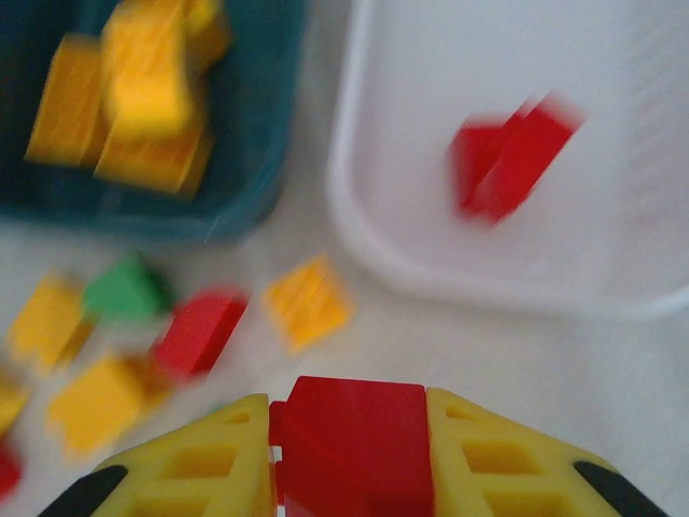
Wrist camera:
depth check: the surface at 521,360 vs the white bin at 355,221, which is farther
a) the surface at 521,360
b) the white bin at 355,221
a)
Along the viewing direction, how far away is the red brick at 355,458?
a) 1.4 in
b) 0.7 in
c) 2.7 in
c)
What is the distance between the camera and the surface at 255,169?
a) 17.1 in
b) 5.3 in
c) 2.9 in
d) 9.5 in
d)
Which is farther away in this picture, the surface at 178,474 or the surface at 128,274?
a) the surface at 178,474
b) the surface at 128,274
b)
